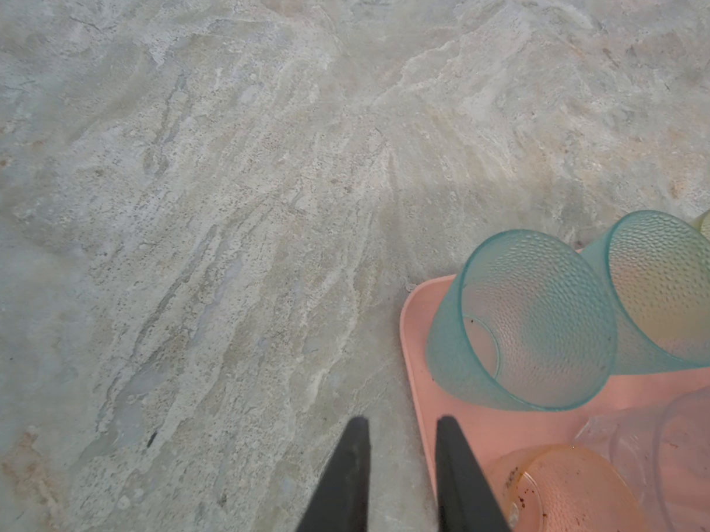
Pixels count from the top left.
**Question:** How far should you strafe to line up with the salmon-pink tray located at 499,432? Answer in a sentence.
**Answer:** The lateral shift required before the jaws line up with the salmon-pink tray is 65 millimetres right.

**Question:** How far ahead of the fingertips, along the approach axis, is the frosted dimpled plastic tumbler located at 670,257? Answer in a sentence.
**Answer:** Ignoring sideways offset, the frosted dimpled plastic tumbler located at 670,257 is ahead of the fingertips along the approach axis by 120 millimetres.

**Question:** L/R offset to the frosted dimpled plastic tumbler located at 670,257 from the tips? Answer in a sentence.
**Answer:** Measured sideways from the fingers, the position of the frosted dimpled plastic tumbler located at 670,257 is 147 millimetres right.

